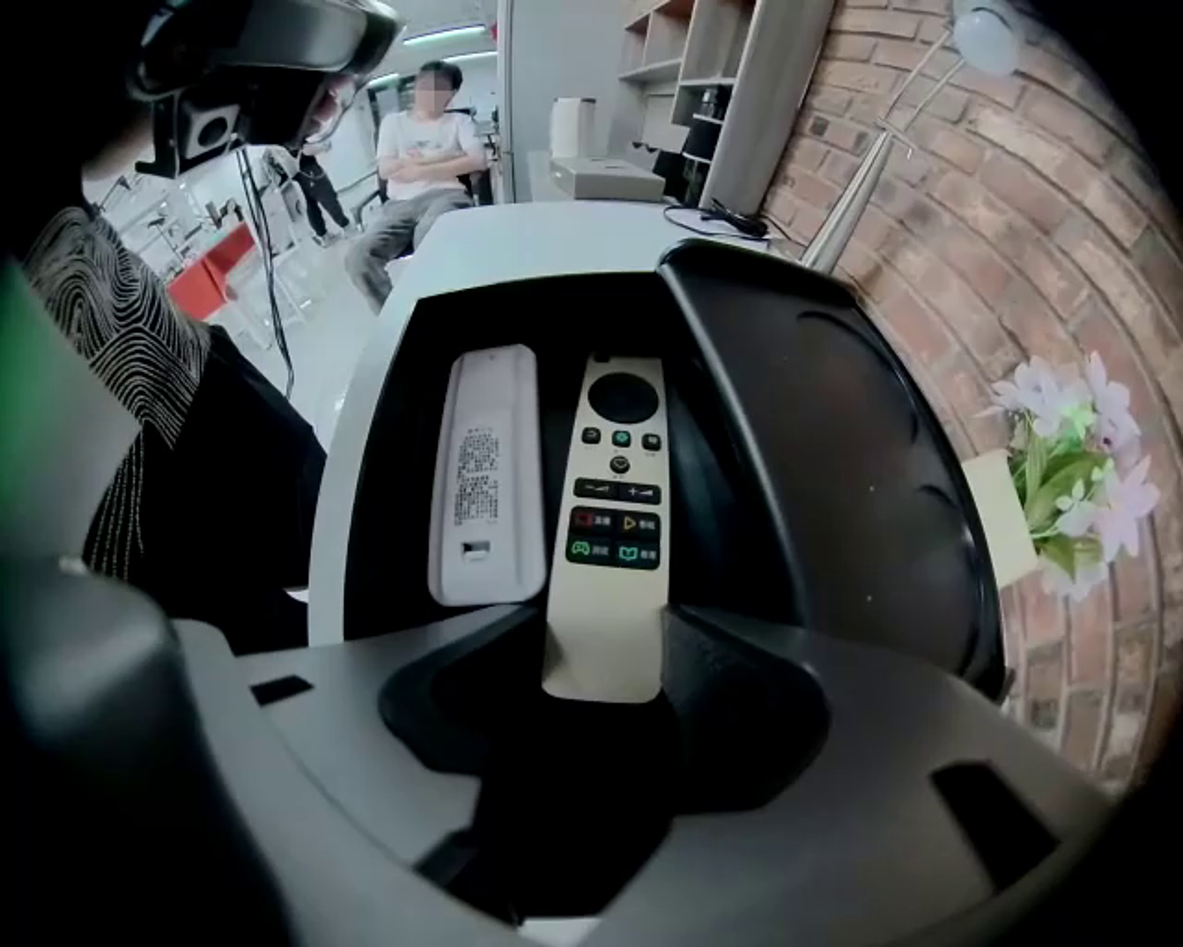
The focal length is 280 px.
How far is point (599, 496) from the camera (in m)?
0.113
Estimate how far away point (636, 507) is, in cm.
11.1
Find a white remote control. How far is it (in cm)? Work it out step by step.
Pixel: (610, 574)
Opposite edges: (559, 525), (668, 533)
Span in pixels = √((668 - 559)² + (533 - 525)²) = 109 px
True span ≈ 4.3 cm
Distance = focal length · true span / span in pixels = 280 · 4.3 / 109 = 11.0 cm
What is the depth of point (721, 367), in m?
0.094
